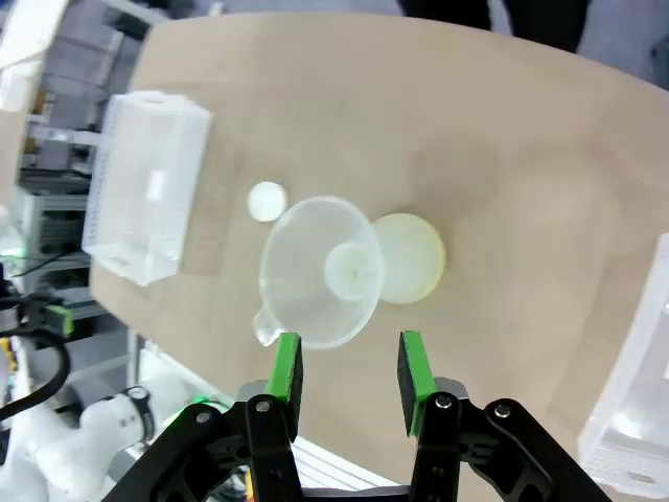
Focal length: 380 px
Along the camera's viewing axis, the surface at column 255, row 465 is 3 in out.
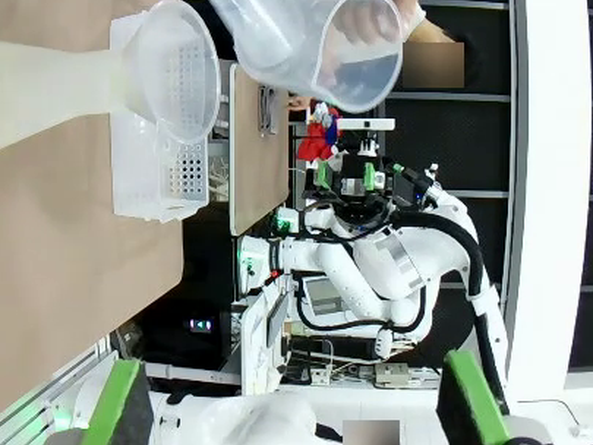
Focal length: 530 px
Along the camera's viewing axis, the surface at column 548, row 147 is 164 in out.
